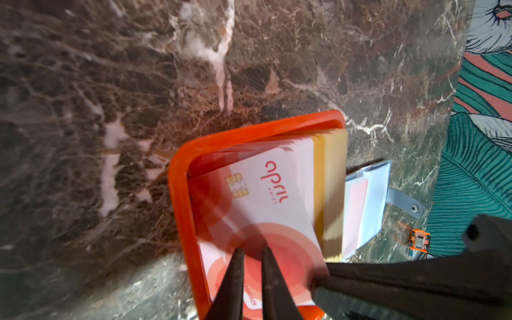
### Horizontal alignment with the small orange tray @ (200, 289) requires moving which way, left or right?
left

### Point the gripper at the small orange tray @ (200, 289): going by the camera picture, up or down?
Down, in its own frame.

